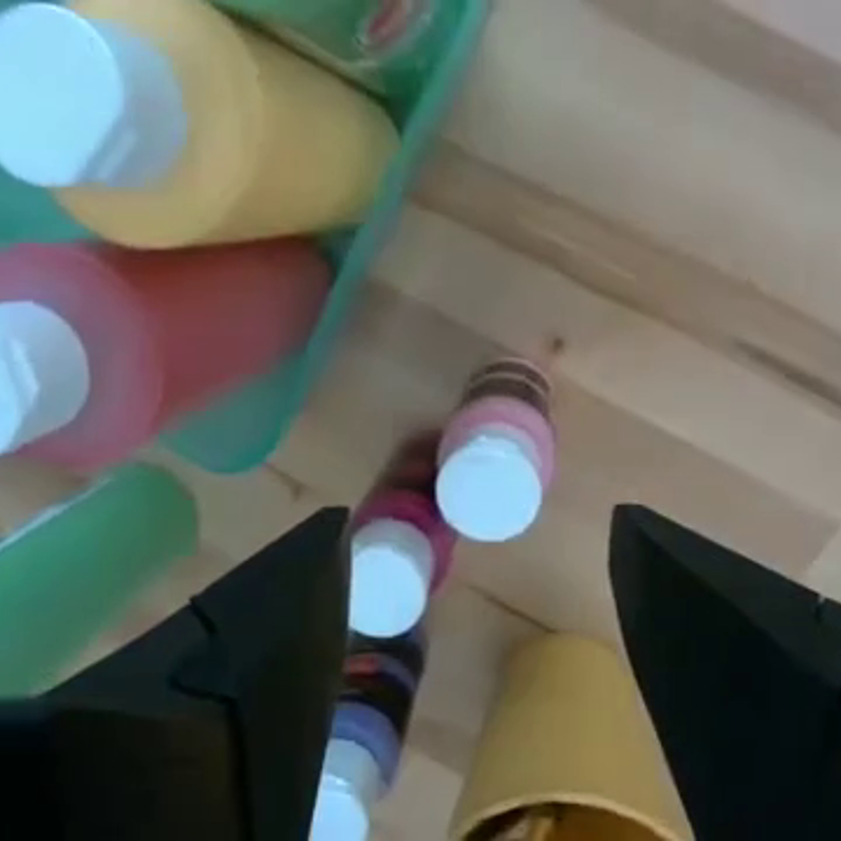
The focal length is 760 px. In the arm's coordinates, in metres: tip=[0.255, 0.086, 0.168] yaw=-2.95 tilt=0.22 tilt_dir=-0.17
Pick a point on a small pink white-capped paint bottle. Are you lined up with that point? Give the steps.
Small pink white-capped paint bottle: at (494, 470)
Spot straight below the gripper: (555, 331)
Offset right in the picture ≈ -0.010 m
Offset up in the picture ≈ -0.017 m
Picture right, in the arm's axes = (cos(yaw), sin(yaw)) = (cos(-2.95), sin(-2.95)) = (-0.982, -0.190)
Picture up, in the arm's axes = (-sin(yaw), cos(yaw)) = (0.190, -0.982)
Move = offset right × picture right + offset up × picture up = -0.010 × (-0.982, -0.190) + (-0.017) × (0.190, -0.982) = (0.007, 0.019) m
Goal = tip + move = (0.255, 0.086) + (0.007, 0.019) = (0.262, 0.105) m
Length of the move = √(0.007² + 0.019²) = 0.02025 m
Lined up (within 0.02 m)? 0.02025 ≥ 0.02, so no
